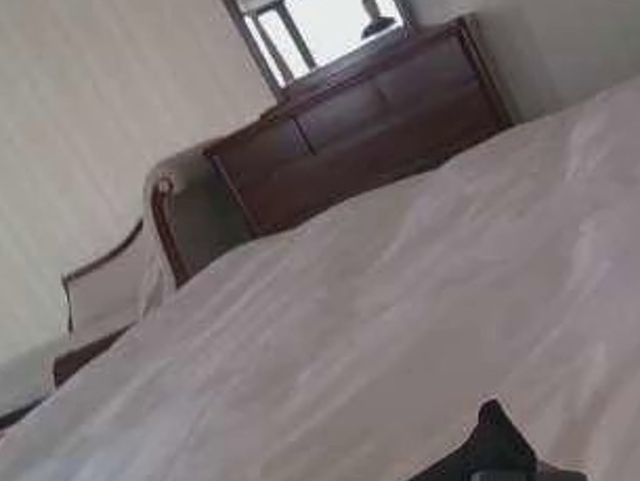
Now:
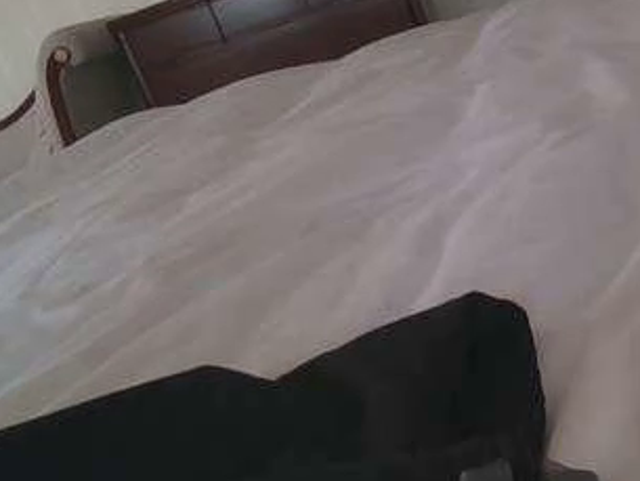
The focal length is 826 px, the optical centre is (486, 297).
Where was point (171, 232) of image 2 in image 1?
[287, 425]
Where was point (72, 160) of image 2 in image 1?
[181, 309]
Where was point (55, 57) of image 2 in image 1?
[159, 188]
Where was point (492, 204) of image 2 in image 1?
[636, 420]
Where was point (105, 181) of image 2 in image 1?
[216, 340]
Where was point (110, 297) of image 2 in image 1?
out of view
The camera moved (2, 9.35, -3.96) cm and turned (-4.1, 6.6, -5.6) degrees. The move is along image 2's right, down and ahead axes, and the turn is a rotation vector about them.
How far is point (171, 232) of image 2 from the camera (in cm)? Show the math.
Same point in image 1: (287, 425)
Lens distortion: small
With the camera's turn undone = (287, 425) rotated by (4.1, -6.6, 5.6) degrees = (176, 343)
Parallax in y = 343 - 232 = 111 px
Pixels from centre = 343 - 297 = 46 px
Depth = (focal length · move down - pixels from centre · move ahead) / parallax = (826 · 9.35 - 46 · (-3.96)) / 111 = (7723.1 - (-182.16)) / 111 = 7905.26 / 111 = 71.2 cm
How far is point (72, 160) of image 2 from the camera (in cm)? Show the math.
Same point in image 1: (181, 309)
Lens distortion: small
With the camera's turn undone = (181, 309) rotated by (4.1, -6.6, 5.6) degrees = (70, 213)
Parallax in y = 213 - 160 = 53 px
Pixels from centre = 213 - 297 = -84 px
Depth = (focal length · move down - pixels from centre · move ahead) / parallax = (826 · 9.35 - (-84) · (-3.96)) / 53 = (7723.1 - 332.64) / 53 = 7390.46 / 53 = 139.4 cm
